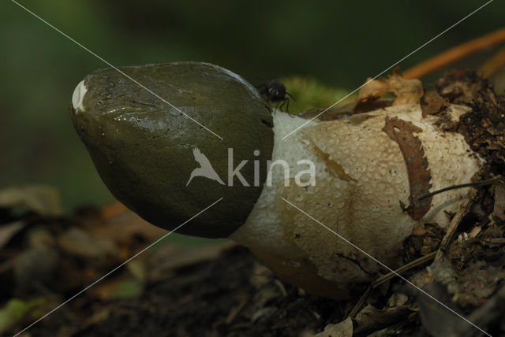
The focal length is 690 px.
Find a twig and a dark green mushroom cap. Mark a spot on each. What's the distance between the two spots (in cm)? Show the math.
Twig: at (389, 277), depth ≈ 14.8 cm
Dark green mushroom cap: at (171, 138), depth ≈ 13.4 cm
Offset in the image plane ≈ 5.4 cm
Depth offset = 14.8 - 13.4 = 1.4 cm
Total distance = sqrt(offset in the image plane^2 + depth offset^2) = sqrt(5.4^2 + 1.4^2) = 5.6 cm
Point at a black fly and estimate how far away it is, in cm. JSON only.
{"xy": [276, 94], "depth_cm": 15.4}
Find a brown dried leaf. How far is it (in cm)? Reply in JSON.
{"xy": [412, 164], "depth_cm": 14.9}
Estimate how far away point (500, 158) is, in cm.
14.9
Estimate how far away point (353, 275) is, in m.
0.154
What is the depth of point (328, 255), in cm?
15.1
